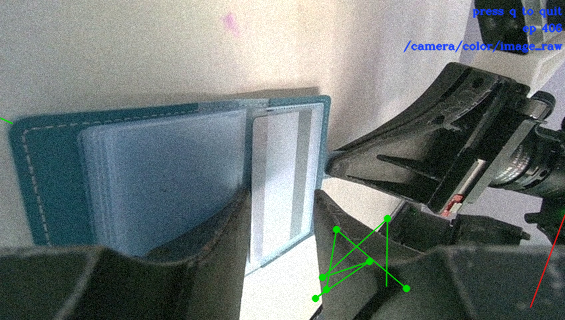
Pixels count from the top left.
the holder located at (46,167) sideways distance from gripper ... left 2.7 inches
